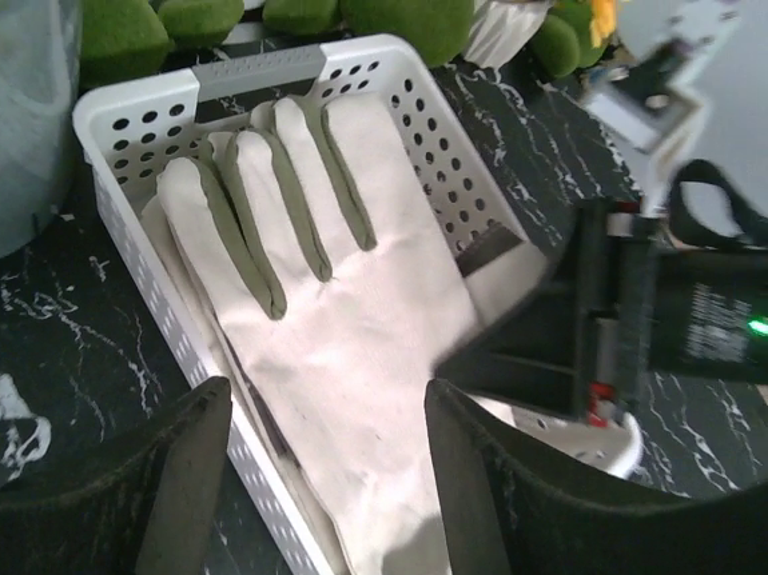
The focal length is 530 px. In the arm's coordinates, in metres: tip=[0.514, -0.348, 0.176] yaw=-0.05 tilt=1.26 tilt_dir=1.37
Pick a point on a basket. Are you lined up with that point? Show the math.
Basket: at (134, 126)
Spot straight below the gripper: (249, 430)
Error right in the picture ≈ -0.064 m
Error up in the picture ≈ 0.145 m
Picture right, in the arm's axes = (cos(yaw), sin(yaw)) = (cos(-0.05), sin(-0.05)) = (0.999, -0.050)
Picture up, in the arm's axes = (-sin(yaw), cos(yaw)) = (0.050, 0.999)
Move = error right × picture right + error up × picture up = -0.064 × (0.999, -0.050) + 0.145 × (0.050, 0.999) = (-0.057, 0.148) m
Target = tip + move = (0.514, -0.348) + (-0.057, 0.148) = (0.457, -0.200) m
Distance to move = √((-0.057)² + 0.148²) = 0.159 m
Lined up (within 0.02 m)? 0.159 ≥ 0.02, so no
